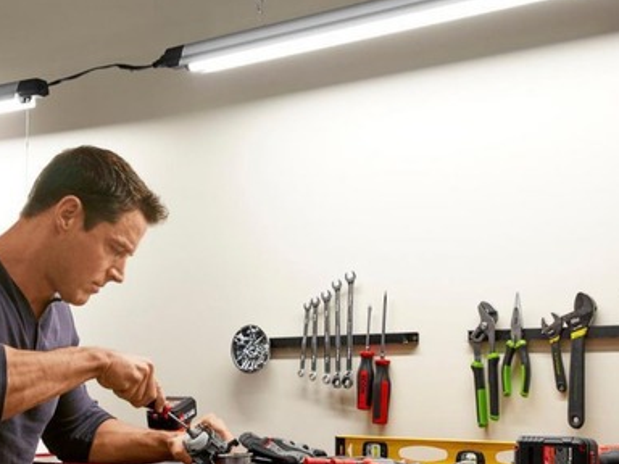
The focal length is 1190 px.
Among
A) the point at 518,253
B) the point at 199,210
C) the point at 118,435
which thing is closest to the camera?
the point at 118,435

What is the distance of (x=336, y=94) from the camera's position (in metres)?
3.76

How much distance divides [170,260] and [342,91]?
86cm

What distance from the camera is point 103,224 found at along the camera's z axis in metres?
2.40

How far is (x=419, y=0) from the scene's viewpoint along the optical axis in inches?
117

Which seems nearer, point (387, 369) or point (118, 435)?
point (118, 435)

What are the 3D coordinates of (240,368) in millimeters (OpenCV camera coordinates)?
(-218, 434, 3786)

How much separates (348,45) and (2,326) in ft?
5.98

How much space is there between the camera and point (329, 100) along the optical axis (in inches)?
149

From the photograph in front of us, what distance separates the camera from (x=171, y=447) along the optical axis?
2.77 m

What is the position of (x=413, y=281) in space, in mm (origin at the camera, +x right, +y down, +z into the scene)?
(304, 145, 3544)

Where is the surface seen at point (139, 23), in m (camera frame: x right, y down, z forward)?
(-0.60, -0.74, 4.21)

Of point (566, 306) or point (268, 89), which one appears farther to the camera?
point (268, 89)

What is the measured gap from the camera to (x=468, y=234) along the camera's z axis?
3.47 metres

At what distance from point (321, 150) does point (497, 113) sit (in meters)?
0.60

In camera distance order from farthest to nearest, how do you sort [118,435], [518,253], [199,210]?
[199,210]
[518,253]
[118,435]

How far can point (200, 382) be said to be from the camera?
3939mm

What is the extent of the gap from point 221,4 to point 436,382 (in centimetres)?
149

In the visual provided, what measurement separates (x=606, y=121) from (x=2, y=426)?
1863 mm

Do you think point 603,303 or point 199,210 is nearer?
point 603,303

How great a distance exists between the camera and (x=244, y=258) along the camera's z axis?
3899 mm

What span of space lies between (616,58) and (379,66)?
72 cm

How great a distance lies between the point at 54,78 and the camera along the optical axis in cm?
441
